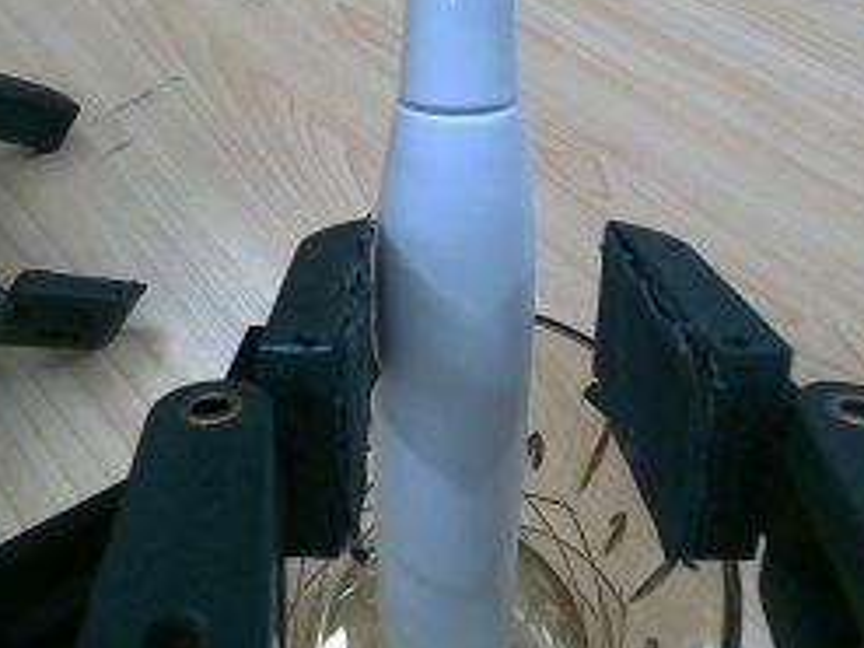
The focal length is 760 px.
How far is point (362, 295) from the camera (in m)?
0.088
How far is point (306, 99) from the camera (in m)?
0.304
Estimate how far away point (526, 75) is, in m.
0.308
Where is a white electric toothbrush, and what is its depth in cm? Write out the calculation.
Position in the image: (456, 257)
Endpoints: (379, 233), (532, 236)
Size in pixels = √((532 − 379)² + (236 − 233)²) = 153 px
Physical size ≈ 1.9 cm
Depth = focal length × physical size ÷ size in pixels = 760 × 1.9 ÷ 153 = 9.4 cm
